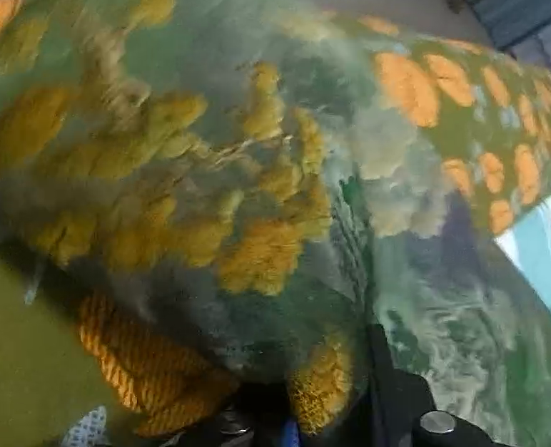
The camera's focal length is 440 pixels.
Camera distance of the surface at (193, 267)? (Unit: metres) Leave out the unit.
0.087
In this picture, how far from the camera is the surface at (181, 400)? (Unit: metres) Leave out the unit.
0.099
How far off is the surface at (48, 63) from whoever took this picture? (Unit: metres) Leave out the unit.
0.088
